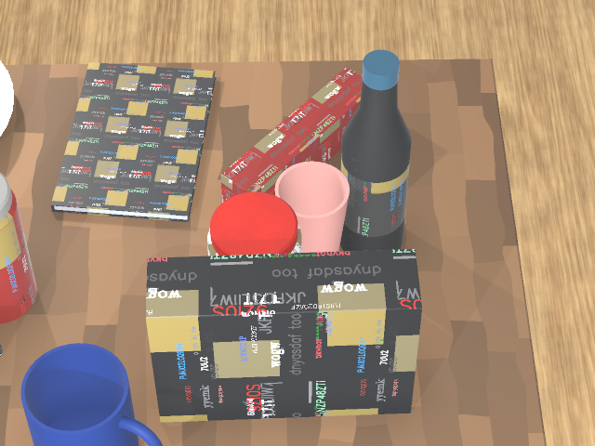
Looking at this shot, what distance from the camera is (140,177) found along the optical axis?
1.41 metres

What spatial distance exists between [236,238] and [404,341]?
0.525 feet

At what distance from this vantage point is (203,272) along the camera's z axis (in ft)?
3.80

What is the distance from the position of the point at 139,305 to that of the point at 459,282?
29.2cm

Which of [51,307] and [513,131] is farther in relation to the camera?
[513,131]

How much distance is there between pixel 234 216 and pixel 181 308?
0.11m

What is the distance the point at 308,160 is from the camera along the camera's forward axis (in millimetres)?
1402

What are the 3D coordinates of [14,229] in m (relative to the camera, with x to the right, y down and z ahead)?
(-0.239, 0.006, 1.239)

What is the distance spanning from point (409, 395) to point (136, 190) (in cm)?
34.8

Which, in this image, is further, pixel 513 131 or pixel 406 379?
pixel 513 131

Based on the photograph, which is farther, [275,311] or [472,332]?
[472,332]

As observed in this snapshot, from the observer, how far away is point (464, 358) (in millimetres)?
1294

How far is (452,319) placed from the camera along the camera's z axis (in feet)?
4.33

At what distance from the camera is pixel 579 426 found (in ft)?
7.52

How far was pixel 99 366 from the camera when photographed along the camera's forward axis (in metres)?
1.21

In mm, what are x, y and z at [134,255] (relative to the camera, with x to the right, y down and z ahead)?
(-152, 30, 1367)

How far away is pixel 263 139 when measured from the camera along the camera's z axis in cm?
139.0

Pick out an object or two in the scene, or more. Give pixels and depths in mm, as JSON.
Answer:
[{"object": "cup", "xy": [316, 199], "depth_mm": 1327}]
